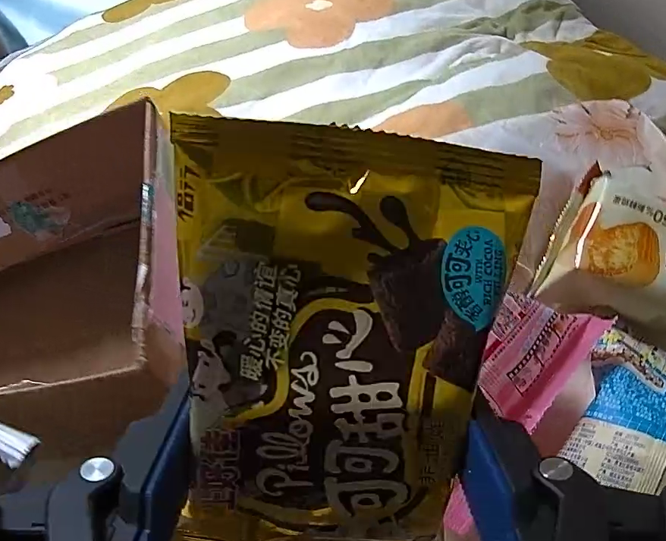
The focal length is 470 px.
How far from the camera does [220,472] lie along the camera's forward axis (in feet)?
0.315

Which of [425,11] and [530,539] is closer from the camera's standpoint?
[530,539]

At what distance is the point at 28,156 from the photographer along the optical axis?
0.830 ft

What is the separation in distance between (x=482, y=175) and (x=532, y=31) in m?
0.786

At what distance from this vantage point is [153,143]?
0.756 ft

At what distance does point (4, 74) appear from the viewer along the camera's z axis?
2.871 feet

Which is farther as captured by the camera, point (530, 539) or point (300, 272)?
point (300, 272)

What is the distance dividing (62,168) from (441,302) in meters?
0.274

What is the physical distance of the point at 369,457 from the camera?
0.098 m

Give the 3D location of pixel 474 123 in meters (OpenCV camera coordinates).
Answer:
(0.170, -0.175, 0.521)

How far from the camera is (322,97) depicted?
67.6 cm

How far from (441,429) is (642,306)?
18.6cm

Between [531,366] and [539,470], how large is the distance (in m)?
0.132

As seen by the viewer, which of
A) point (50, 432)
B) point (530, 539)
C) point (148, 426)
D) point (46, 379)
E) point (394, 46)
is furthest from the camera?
point (394, 46)

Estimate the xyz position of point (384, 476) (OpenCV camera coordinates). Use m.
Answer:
(0.012, 0.047, 0.099)

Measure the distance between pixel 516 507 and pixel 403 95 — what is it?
64.6cm

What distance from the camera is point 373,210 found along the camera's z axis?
0.098m

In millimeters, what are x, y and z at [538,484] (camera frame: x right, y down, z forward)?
(38, 39, 73)

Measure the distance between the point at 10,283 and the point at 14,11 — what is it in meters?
1.382

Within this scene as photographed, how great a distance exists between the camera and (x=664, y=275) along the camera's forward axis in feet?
0.664

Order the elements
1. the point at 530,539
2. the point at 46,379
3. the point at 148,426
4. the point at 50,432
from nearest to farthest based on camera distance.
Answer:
1. the point at 530,539
2. the point at 148,426
3. the point at 50,432
4. the point at 46,379

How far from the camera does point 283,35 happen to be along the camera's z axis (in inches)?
30.59

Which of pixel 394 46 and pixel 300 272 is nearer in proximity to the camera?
pixel 300 272
